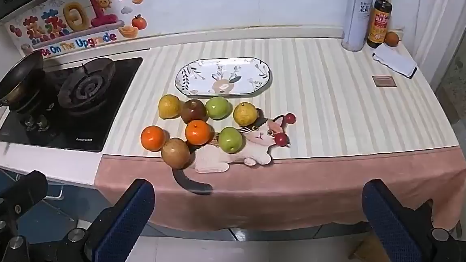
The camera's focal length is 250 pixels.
> The green apple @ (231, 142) doesn't move. Which direction in the frame, up or down, does the plate @ (227, 76) have to travel to reach it?
(1) up (2) down
2
> In the frame, which way do you look from the orange @ (198, 131) to find the plate @ (227, 76): down or up?
(1) down (2) up
2
> Would the brownish fruit @ (175, 153) turn out too wide for fingers spreading to 3 cm?
(1) Yes (2) No
1
> Is the green apple too wide to be grasped by fingers that can open only to 10 cm?
(1) No (2) Yes
1
> Given a 8.2 cm finger opening, is the orange @ (198, 131) narrow enough?
(1) No (2) Yes
2
